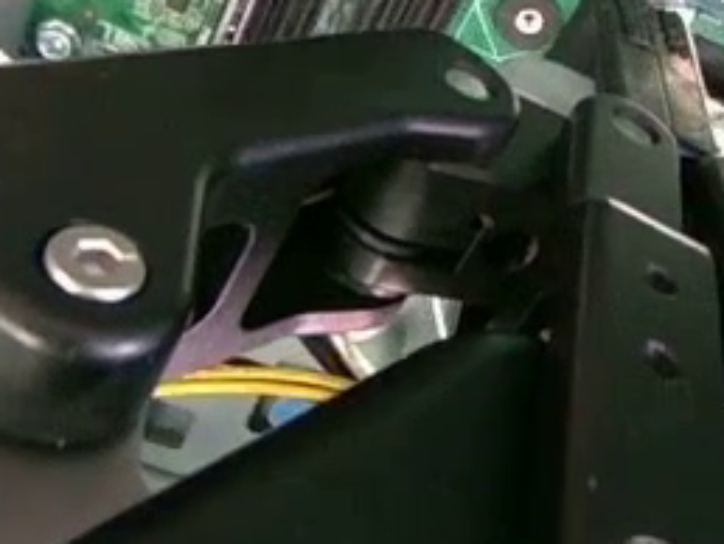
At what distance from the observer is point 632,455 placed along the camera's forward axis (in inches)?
2.88

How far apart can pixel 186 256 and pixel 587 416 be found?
0.098ft

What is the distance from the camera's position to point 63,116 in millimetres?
87

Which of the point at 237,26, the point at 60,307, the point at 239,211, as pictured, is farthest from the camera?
the point at 237,26

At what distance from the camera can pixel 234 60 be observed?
0.330 ft

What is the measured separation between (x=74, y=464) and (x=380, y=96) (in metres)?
0.044

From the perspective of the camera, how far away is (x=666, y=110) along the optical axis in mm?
131

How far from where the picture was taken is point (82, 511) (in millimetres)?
76

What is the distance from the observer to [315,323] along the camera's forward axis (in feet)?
0.372

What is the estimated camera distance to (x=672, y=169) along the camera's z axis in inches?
4.47

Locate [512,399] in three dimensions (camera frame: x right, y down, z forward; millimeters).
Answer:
(11, 9, 84)

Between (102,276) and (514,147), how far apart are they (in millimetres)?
54

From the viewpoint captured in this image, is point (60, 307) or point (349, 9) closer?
point (60, 307)

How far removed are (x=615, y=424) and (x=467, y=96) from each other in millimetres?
45

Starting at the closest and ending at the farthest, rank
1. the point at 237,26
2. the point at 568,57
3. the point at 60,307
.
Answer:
the point at 60,307, the point at 568,57, the point at 237,26

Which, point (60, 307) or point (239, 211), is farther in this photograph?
point (239, 211)

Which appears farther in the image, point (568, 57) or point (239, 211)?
point (568, 57)

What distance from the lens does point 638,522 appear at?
0.068 metres

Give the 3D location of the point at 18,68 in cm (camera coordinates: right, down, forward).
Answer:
(-2.6, -1.6, 8.9)

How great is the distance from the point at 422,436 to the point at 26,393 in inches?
1.00

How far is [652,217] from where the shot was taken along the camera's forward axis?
0.103 m

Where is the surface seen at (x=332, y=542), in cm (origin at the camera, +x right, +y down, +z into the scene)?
(-0.1, 1.6, 6.9)

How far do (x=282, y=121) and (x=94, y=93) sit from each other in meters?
0.015
